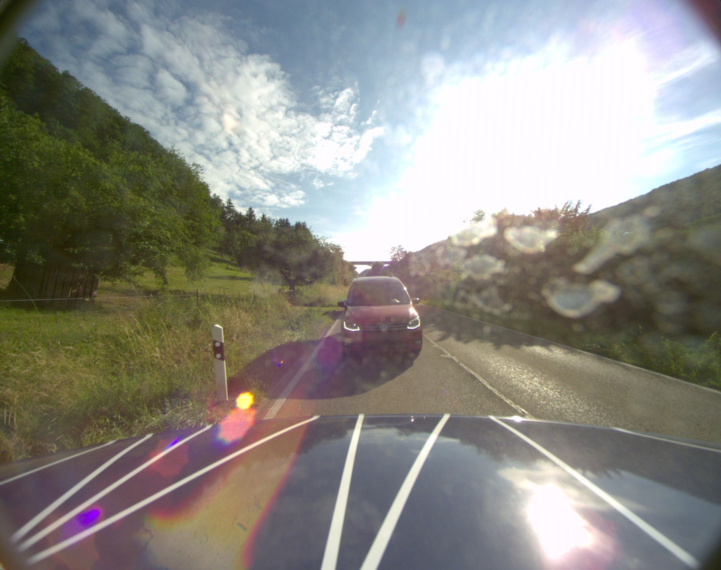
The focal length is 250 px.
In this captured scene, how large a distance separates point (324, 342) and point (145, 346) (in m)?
4.19

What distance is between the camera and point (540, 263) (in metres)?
12.6

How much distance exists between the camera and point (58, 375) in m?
3.08

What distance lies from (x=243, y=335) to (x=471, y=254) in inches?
664

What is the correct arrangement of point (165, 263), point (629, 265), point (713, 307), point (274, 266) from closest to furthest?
point (713, 307) → point (629, 265) → point (165, 263) → point (274, 266)

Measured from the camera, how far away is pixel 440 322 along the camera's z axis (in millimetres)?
10629

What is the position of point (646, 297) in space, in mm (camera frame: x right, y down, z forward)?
(9634, 323, 8566)

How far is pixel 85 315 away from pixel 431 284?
87.2 ft

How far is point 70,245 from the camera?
25.0 feet

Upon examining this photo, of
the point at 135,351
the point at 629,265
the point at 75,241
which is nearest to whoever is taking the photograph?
the point at 135,351

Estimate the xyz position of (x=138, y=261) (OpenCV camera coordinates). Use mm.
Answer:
(-8316, -993, 9415)

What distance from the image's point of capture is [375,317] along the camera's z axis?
216 inches

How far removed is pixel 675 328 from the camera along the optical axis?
7.77 meters

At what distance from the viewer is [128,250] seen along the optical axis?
27.2 ft

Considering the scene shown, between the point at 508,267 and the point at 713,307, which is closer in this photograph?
the point at 713,307

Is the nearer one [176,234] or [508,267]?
[176,234]

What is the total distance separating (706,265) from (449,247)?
22002 mm

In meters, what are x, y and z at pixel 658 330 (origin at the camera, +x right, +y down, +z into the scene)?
(9.50, 1.35, 8.10)

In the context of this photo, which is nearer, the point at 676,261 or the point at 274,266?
the point at 676,261

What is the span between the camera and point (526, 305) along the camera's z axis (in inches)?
591

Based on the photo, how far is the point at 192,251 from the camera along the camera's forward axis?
10.5 meters

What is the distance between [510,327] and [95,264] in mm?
14549

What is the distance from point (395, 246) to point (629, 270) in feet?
208
